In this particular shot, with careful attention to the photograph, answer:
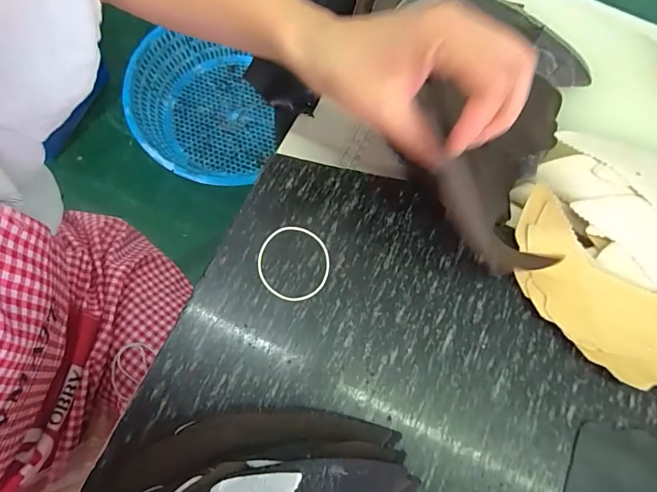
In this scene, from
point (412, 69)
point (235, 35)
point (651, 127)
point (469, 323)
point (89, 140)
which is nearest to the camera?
point (412, 69)

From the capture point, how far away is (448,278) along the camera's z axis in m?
0.33

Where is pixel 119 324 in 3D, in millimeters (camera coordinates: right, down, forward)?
(-211, 80, 407)

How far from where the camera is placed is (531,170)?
35.0cm

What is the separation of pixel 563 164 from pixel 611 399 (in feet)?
0.58

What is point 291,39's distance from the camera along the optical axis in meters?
0.25

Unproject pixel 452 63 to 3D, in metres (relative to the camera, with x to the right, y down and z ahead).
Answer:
(0.062, -0.092, 0.225)

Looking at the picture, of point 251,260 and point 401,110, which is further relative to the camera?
point 251,260

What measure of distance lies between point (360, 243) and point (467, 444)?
0.526ft

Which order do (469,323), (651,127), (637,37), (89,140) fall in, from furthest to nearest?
(89,140)
(637,37)
(651,127)
(469,323)

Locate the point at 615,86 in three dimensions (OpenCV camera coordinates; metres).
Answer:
(0.250, -0.139, 0.402)

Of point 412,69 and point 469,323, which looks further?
point 469,323

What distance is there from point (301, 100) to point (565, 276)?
255mm

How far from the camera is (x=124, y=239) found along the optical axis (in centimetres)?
46.2

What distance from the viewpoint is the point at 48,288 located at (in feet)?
0.89

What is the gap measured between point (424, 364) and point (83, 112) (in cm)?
124.2

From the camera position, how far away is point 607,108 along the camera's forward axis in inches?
15.32

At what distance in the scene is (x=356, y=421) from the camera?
0.27m

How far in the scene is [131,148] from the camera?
1180mm

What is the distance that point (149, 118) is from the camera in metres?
1.13

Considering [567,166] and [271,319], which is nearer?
[271,319]

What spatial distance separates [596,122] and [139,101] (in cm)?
106.9

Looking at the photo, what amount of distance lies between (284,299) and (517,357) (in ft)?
0.57
